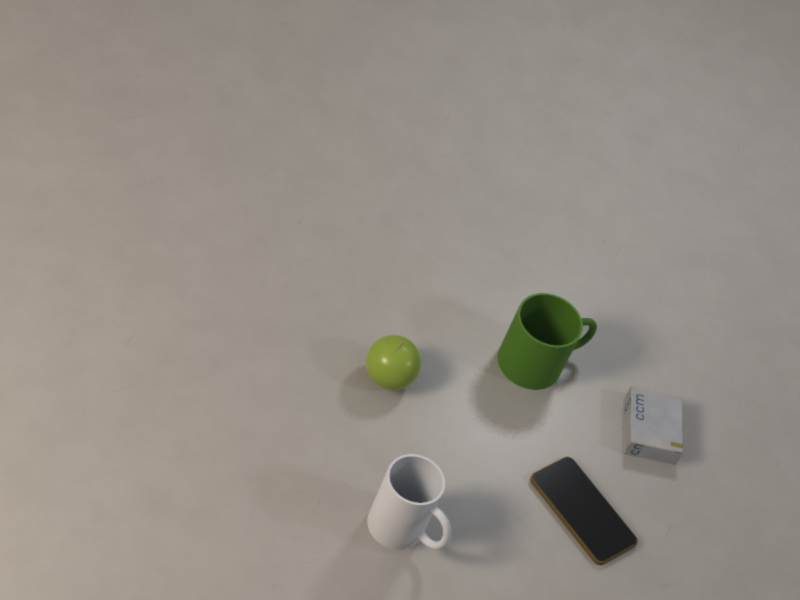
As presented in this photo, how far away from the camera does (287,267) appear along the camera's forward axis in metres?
2.47

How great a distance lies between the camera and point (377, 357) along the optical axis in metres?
2.34

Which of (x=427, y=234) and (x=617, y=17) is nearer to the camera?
(x=427, y=234)

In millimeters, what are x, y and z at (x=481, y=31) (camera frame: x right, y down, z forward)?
(122, -403, 2841)

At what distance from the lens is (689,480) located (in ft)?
7.91

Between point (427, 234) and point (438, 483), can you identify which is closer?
point (438, 483)

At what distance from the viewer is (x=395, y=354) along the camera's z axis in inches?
92.12

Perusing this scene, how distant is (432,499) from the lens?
2.23 metres

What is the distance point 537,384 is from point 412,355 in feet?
0.61

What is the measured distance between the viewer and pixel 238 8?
2745mm

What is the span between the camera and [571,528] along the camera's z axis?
7.581 ft

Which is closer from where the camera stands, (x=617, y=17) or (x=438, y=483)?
(x=438, y=483)

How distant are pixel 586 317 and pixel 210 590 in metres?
0.68

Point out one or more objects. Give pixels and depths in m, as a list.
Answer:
- phone (584, 510): 2.331 m

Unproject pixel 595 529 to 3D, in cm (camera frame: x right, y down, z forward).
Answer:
(23.9, 28.1, 231.8)

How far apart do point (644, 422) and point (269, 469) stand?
49.3 cm

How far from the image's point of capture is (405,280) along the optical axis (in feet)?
8.21

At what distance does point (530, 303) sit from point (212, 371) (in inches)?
16.41
